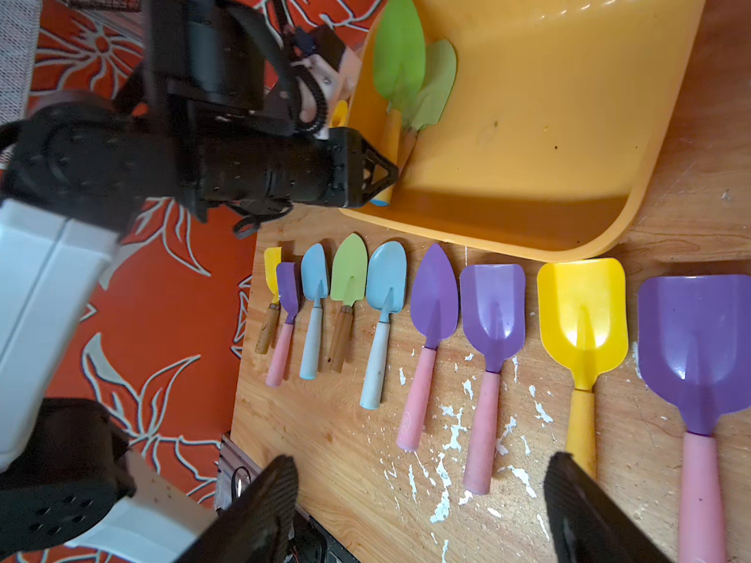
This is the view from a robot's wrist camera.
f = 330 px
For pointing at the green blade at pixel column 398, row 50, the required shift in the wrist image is up.
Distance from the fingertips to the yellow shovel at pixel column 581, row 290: 23.2 cm.
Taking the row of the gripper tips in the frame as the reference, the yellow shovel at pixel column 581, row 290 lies above it.
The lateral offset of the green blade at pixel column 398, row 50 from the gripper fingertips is 3.4 cm to the left.
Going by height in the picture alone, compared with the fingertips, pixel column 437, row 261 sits higher.
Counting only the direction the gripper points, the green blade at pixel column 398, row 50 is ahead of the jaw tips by 42.1 cm.
